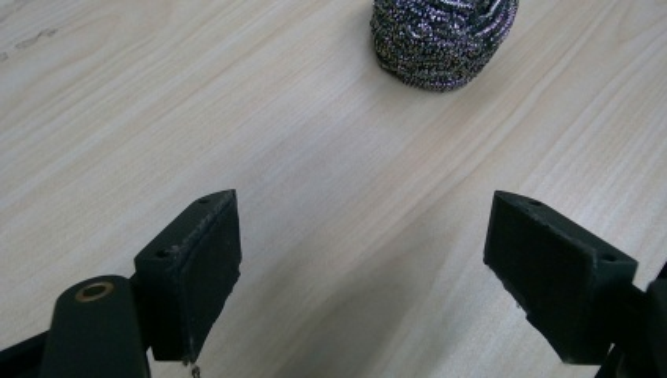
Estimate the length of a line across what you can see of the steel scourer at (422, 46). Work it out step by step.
Physical span ≈ 5.1 cm
Endpoints: (373, 46), (499, 46)
Span in pixels = 499 − 373 = 126 px
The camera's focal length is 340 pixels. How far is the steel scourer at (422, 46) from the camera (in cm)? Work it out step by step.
Distance = focal length × physical span ÷ span in pixels = 340 × 5.1 ÷ 126 = 13.8 cm
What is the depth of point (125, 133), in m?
0.146
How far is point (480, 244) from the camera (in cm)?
13.5
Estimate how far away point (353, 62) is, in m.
0.162
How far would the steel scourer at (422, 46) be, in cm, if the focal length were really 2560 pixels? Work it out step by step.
Distance = focal length × physical span ÷ span in pixels = 2560 × 5.1 ÷ 126 = 103.6 cm
